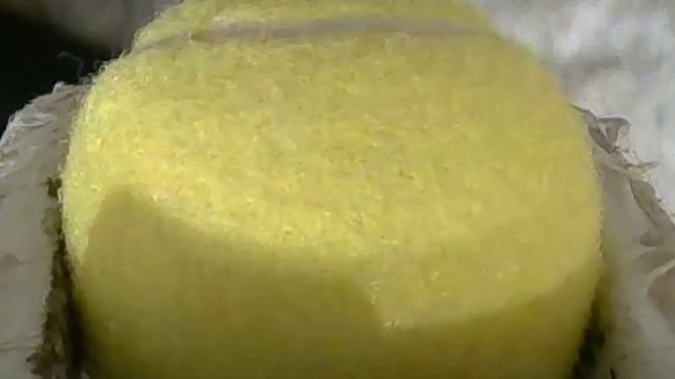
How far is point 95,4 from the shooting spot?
1.645 feet

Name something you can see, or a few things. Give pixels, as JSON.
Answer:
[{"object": "fuzzy yellow-green tennis ball", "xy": [329, 216]}]

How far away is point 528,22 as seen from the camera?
0.505m

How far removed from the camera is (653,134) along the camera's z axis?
0.560 meters

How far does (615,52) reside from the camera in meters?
0.518

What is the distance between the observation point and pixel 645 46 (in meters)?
0.515

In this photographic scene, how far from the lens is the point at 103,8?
50.3 centimetres

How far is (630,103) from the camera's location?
54.5 cm
